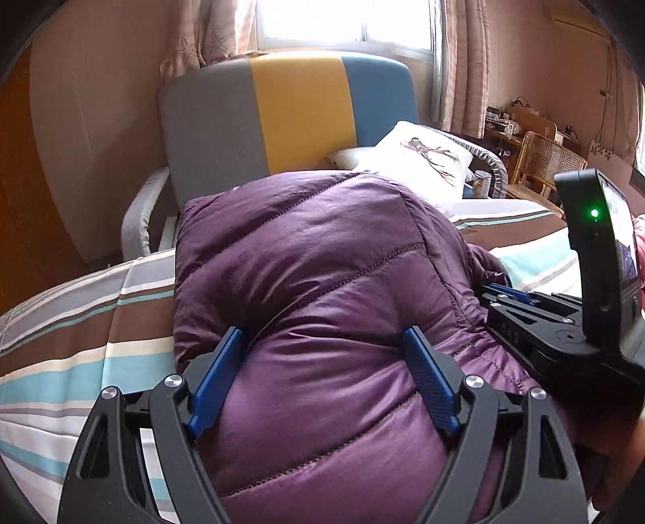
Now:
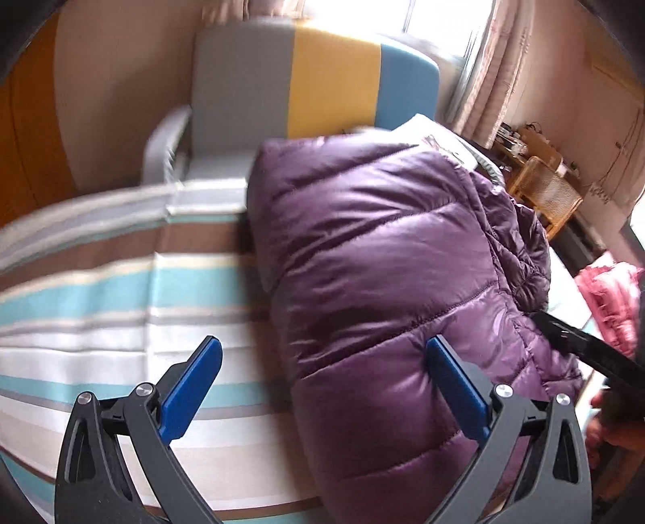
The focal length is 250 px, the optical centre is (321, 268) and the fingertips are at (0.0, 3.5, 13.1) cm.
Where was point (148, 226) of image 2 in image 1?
[105, 309]
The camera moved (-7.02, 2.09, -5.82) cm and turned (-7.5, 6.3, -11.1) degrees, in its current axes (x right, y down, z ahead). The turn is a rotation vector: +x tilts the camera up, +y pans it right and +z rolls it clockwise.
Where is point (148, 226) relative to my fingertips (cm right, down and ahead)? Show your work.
In image 1: (105, 309)
Lens distortion: too large to triangulate
Depth ~ 23.0 cm
Right of the camera ~ -19.6 cm
Down from the camera ~ -4.8 cm
From the fingertips = (right, down, depth) - fingertips = (-19.6, -4.8, 23.0) - (0.0, 3.5, 13.1) = (-19.6, -8.3, 9.9) cm
Between the fingers? no
